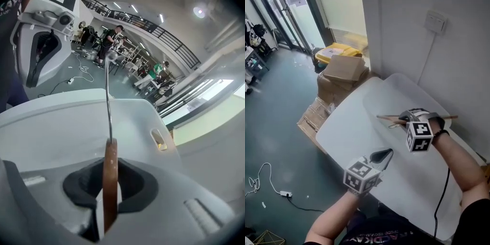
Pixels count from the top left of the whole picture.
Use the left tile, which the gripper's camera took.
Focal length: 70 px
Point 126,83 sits 2816 mm from the camera.
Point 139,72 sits 4053 mm from the camera.
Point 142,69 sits 3880 mm from the camera.
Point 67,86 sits 1092 mm from the camera.
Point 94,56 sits 2034 mm from the camera.
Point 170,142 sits 215 mm from the camera.
